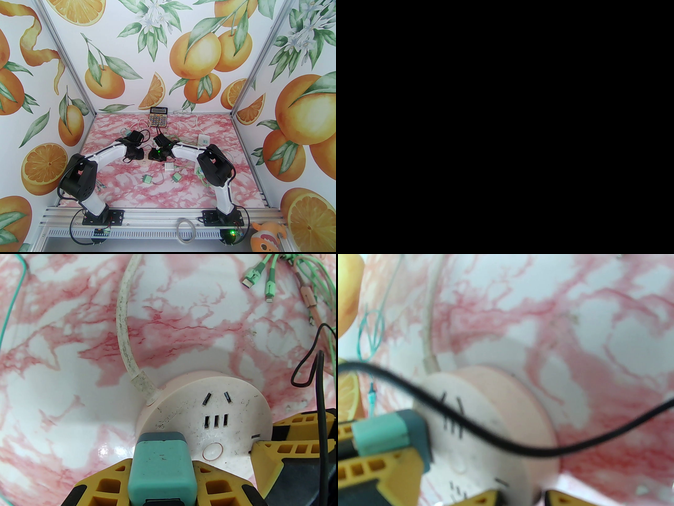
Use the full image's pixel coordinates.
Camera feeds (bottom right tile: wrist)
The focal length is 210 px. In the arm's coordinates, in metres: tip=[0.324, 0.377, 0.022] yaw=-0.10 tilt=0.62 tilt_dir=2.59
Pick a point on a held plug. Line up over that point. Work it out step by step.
Held plug: pixel (381, 431)
Going straight down, the gripper lands at: (528, 501)
Gap right in the image ≈ -0.068 m
Gap up in the image ≈ 0.031 m
Image right, in the arm's axes = (cos(yaw), sin(yaw)) = (cos(-0.10), sin(-0.10)) = (0.995, -0.100)
Image up, in the arm's axes = (-sin(yaw), cos(yaw)) = (0.100, 0.995)
Move = gap right × image right + gap up × image up = -0.068 × (0.995, -0.100) + 0.031 × (0.100, 0.995) = (-0.065, 0.038) m
Goal = tip + move = (0.324, 0.377) + (-0.065, 0.038) = (0.259, 0.415) m
Distance to move = √((-0.065)² + 0.038²) = 0.075 m
Lined up already (within 0.02 m)? 0.075 ≥ 0.02, so no
